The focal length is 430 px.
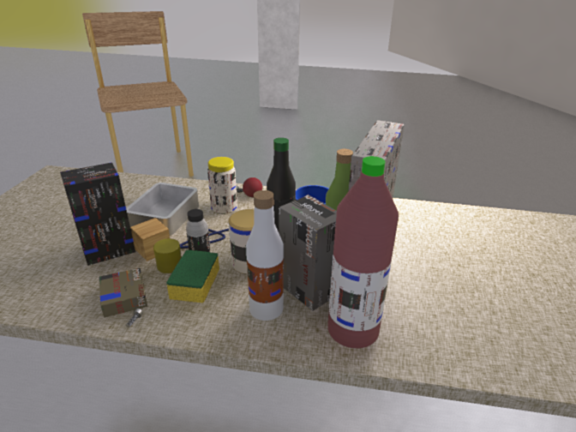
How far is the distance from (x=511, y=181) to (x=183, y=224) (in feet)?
7.464

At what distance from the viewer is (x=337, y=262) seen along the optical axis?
0.640m

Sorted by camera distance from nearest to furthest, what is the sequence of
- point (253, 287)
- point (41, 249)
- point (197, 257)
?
point (253, 287)
point (197, 257)
point (41, 249)

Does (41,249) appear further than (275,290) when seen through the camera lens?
Yes

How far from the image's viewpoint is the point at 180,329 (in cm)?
73.4

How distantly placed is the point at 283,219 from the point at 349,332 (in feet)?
0.705

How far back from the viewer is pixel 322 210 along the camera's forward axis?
2.402 feet

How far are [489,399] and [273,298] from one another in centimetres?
36.2

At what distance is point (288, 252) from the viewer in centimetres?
76.6

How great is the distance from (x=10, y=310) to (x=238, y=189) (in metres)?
0.563

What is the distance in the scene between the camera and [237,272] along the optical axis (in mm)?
863

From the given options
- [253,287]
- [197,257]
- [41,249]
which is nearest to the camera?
[253,287]

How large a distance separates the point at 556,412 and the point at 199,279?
1.973 feet

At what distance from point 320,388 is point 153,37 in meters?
2.138

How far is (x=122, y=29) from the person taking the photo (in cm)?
244.7

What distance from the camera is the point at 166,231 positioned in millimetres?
891

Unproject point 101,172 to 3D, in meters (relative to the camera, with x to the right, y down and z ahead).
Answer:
(-0.349, -0.081, 0.829)

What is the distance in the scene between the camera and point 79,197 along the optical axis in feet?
2.642

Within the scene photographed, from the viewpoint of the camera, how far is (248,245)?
692mm

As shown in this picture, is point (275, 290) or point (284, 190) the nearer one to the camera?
point (275, 290)

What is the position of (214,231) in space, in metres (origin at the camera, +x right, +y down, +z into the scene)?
(-0.163, 0.034, 0.975)

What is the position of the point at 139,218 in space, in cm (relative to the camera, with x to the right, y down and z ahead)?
(-32.5, 0.5, 96.2)
